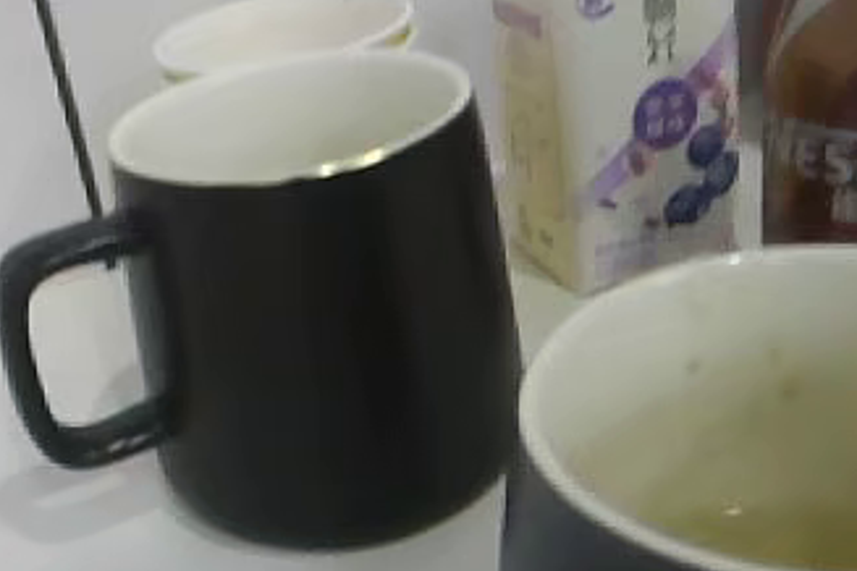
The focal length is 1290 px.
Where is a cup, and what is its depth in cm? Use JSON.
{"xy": [305, 229], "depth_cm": 25.1}
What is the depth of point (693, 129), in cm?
36.1
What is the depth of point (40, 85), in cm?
41.2
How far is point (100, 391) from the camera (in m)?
0.365
